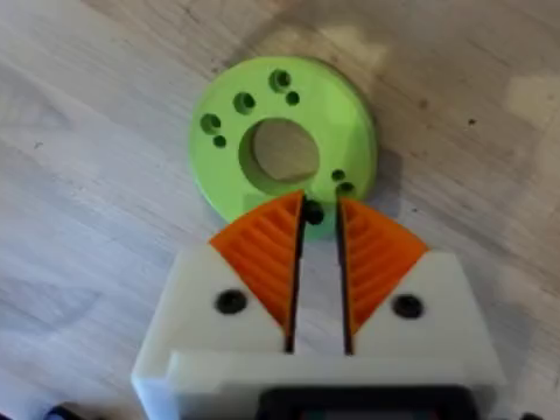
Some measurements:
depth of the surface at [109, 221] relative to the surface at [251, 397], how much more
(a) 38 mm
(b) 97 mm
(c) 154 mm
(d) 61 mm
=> (c) 154 mm
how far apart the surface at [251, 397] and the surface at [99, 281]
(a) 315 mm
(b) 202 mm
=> (b) 202 mm
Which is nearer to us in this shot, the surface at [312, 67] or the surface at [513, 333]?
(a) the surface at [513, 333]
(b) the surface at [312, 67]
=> (b) the surface at [312, 67]
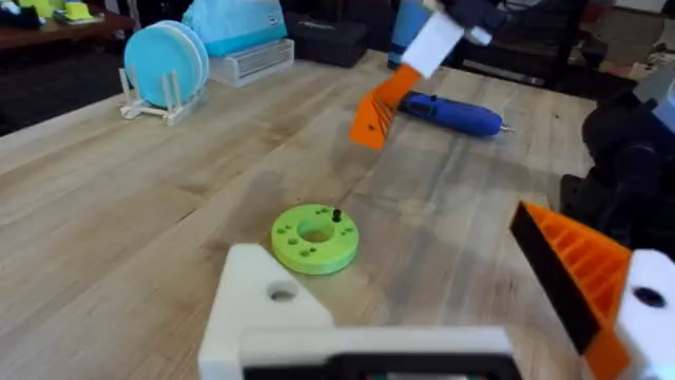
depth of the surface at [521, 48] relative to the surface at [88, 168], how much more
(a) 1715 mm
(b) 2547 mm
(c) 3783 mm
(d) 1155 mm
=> (d) 1155 mm
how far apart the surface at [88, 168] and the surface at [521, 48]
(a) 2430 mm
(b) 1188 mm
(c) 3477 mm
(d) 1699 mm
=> (d) 1699 mm
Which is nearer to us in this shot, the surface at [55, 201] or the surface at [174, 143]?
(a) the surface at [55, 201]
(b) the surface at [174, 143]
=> (a) the surface at [55, 201]
